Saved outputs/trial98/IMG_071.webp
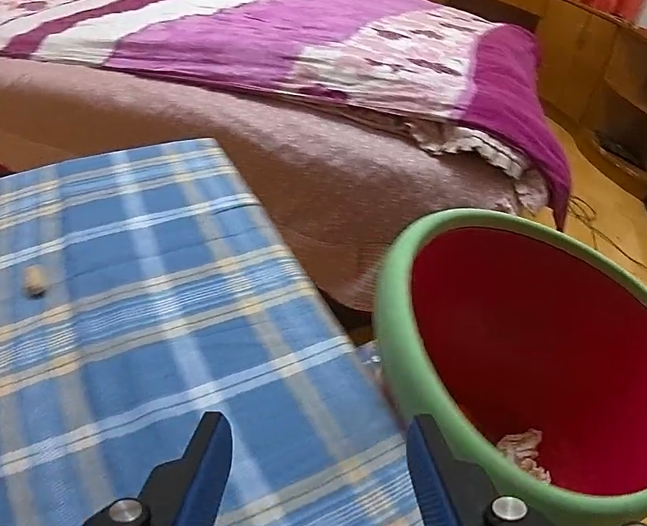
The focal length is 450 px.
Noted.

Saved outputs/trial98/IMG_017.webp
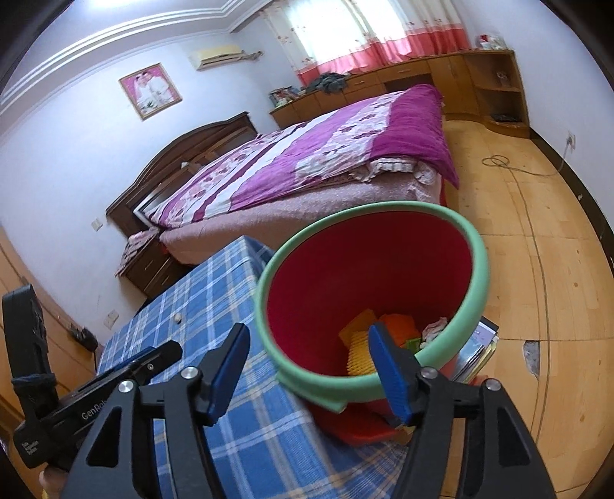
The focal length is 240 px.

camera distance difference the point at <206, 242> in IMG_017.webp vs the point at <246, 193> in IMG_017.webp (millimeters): 248
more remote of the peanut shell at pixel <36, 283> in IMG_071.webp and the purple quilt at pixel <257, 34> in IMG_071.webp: purple quilt
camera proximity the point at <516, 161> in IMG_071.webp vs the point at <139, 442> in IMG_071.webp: point at <139, 442> in IMG_071.webp
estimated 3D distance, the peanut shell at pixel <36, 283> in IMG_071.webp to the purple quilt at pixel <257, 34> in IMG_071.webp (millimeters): 749
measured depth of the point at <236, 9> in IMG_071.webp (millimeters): 1165
